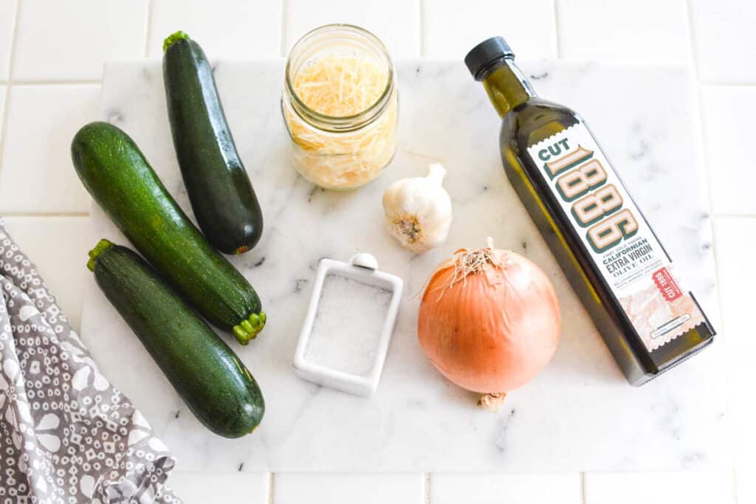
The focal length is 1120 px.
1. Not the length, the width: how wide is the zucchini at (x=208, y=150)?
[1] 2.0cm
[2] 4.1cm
2
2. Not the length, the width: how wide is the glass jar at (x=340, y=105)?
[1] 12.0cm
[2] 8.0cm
2
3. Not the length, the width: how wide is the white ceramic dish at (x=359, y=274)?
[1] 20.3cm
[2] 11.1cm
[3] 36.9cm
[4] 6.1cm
4
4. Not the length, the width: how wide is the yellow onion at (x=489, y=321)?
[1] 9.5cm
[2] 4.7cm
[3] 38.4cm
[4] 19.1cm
1
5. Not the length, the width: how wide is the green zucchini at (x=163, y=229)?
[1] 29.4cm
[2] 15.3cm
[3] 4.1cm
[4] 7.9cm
3
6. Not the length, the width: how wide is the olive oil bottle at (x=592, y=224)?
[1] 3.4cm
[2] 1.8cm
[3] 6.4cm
3
